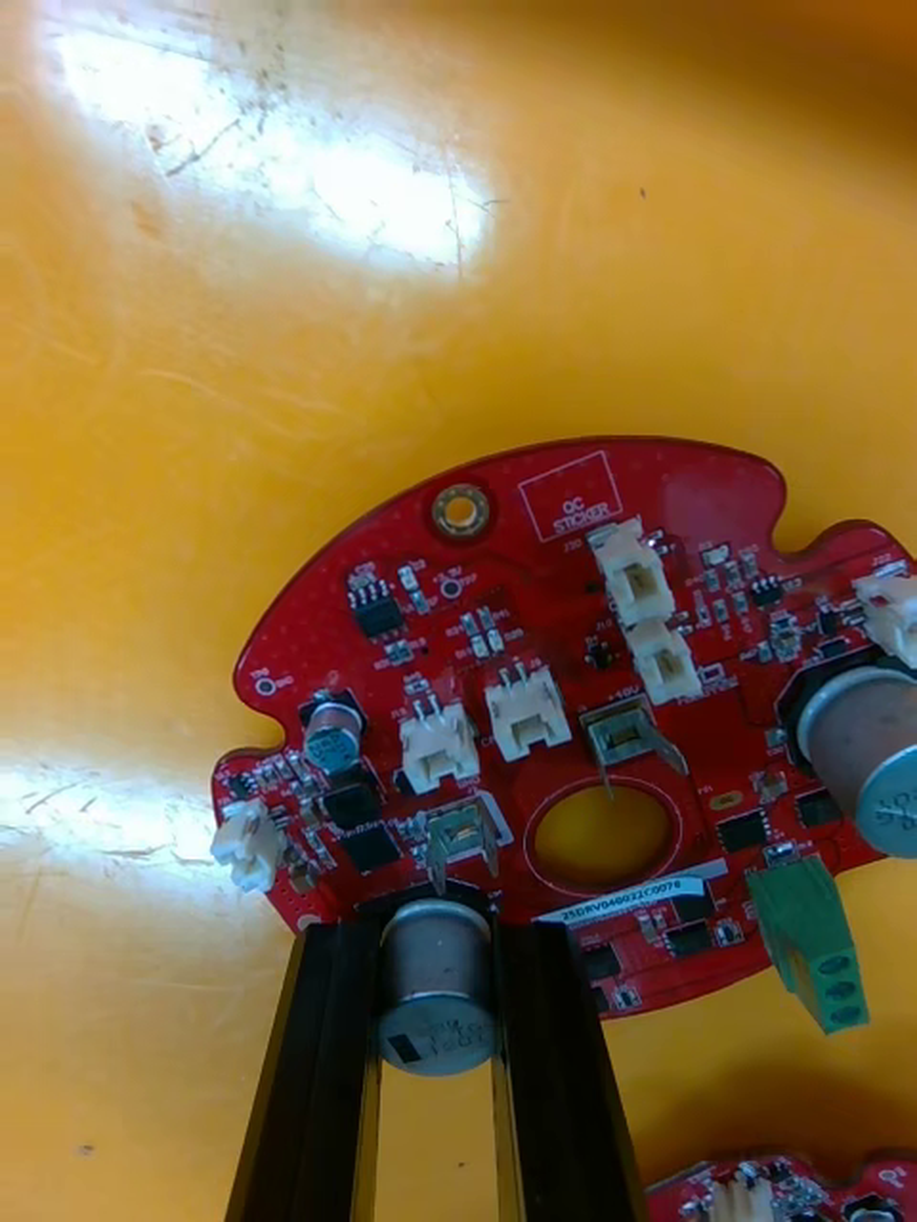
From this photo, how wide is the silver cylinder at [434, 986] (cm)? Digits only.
1.4

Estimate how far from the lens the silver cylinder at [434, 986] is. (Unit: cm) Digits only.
8.9

